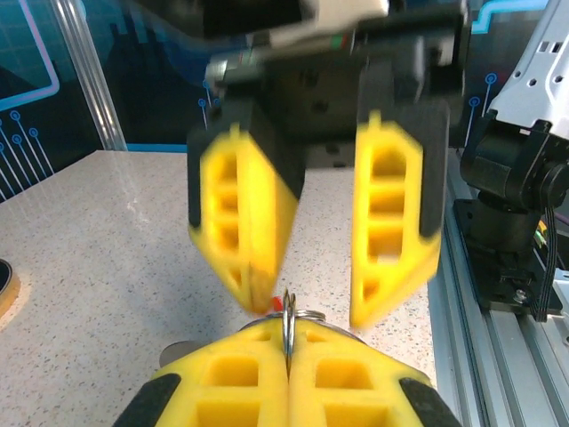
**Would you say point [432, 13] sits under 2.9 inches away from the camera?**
no

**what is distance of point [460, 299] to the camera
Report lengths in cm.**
It's roughly 34.5 centimeters from the lens.

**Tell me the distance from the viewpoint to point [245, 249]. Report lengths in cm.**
Close to 11.7 centimeters.

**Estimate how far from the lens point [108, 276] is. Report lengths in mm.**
About 417 millimeters from the camera.

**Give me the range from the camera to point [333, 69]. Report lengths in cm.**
Somewhere near 11.4 centimeters.

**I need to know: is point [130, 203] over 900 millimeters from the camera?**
no

